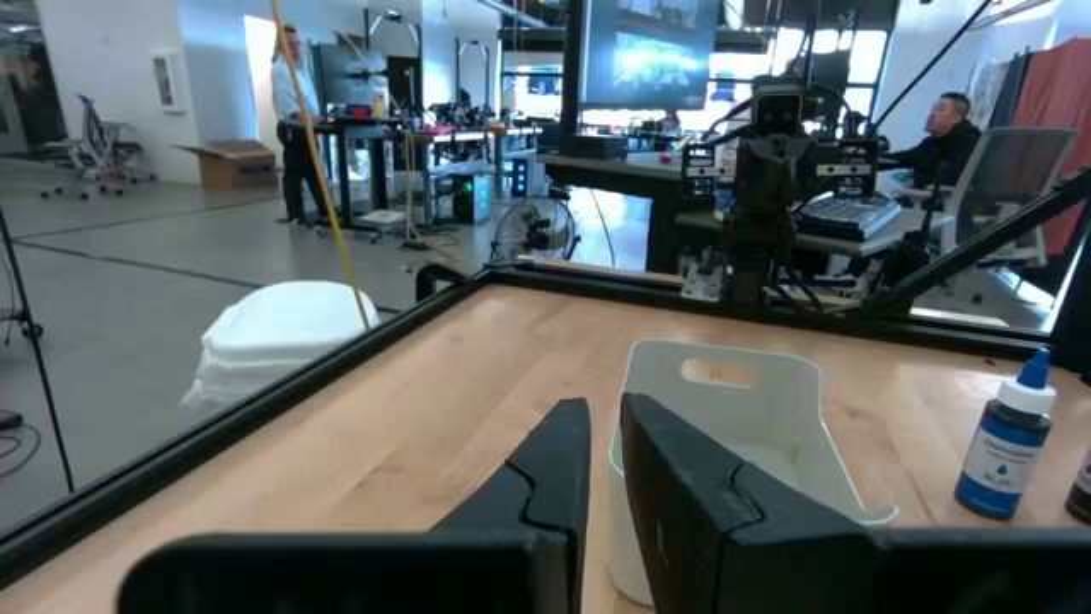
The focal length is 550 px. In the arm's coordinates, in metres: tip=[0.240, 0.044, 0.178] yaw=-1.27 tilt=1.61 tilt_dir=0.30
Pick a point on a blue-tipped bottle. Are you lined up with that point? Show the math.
Blue-tipped bottle: at (1013, 428)
Where the gripper would land, going straight down: below the image
Error right in the image: about 0.298 m
Error up in the image: about 0.216 m
Image right, in the arm's axes = (cos(yaw), sin(yaw)) = (cos(-1.27), sin(-1.27)) = (0.296, -0.955)
Image up, in the arm's axes = (-sin(yaw), cos(yaw)) = (0.955, 0.296)
Move = error right * image right + error up * image up = 0.298 * (0.296, -0.955) + 0.216 * (0.955, 0.296) = (0.294, -0.221) m
New position = tip + move = (0.240, 0.044) + (0.294, -0.221) = (0.534, -0.177) m
Distance to move = sqrt(0.294^2 + (-0.221)^2) = 0.368 m
Lined up (within 0.02 m)? 0.368 >= 0.02, so no
